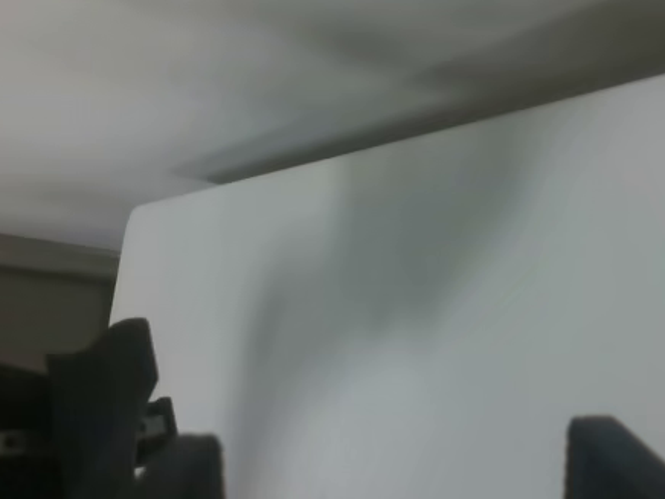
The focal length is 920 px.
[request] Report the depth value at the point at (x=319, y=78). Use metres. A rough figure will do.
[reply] Approximately 0.40 m.
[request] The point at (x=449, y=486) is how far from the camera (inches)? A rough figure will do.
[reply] Estimated at 13 in.
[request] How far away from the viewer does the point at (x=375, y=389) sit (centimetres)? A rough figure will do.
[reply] It's 40 cm away.
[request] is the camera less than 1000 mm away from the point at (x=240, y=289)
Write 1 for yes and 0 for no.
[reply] 1
